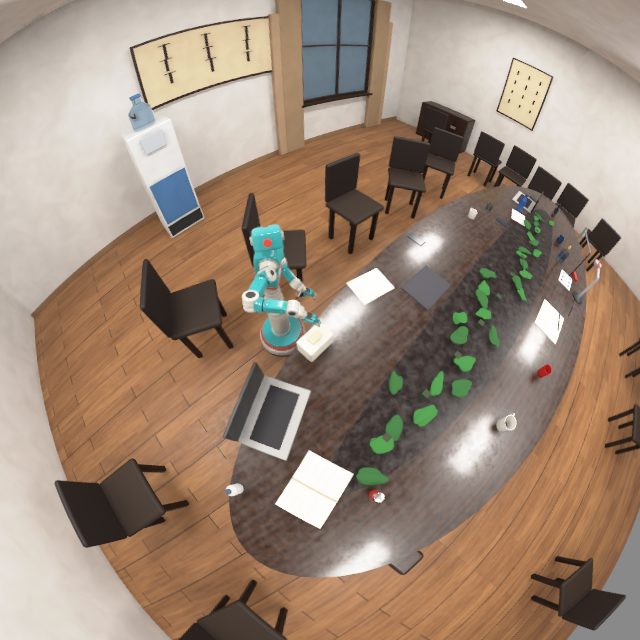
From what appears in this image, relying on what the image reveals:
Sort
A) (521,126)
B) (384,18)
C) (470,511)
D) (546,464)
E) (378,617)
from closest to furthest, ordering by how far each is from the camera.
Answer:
(470,511), (378,617), (546,464), (384,18), (521,126)

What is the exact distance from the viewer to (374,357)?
1.540m

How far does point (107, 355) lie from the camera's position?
2301 mm

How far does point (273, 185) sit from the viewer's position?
3.608 metres

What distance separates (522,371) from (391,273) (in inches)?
45.67

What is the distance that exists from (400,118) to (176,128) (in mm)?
5193

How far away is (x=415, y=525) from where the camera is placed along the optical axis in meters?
1.072

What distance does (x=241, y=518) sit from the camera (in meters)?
1.095

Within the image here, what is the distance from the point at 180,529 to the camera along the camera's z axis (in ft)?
5.142

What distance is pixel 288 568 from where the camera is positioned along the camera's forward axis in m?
0.964

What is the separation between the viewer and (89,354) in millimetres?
2295

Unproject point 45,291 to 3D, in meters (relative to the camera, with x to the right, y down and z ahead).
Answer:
(-3.981, -0.413, 2.515)

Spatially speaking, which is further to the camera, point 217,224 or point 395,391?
point 217,224

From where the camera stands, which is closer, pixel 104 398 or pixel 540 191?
pixel 104 398

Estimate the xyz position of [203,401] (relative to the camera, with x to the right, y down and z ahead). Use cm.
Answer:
(-100.1, 70.0, 213.2)

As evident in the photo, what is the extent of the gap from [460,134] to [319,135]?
2.831 m

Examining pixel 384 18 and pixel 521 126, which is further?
pixel 521 126

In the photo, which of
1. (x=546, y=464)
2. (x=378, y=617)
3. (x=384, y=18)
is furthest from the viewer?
(x=384, y=18)

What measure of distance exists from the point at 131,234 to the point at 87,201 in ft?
2.967

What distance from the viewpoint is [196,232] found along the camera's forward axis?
3.140m

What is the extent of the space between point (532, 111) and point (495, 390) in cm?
523.0

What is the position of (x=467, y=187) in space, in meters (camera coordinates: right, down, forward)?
(2.499, -2.245, 3.788)

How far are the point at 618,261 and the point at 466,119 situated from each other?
418.4 centimetres
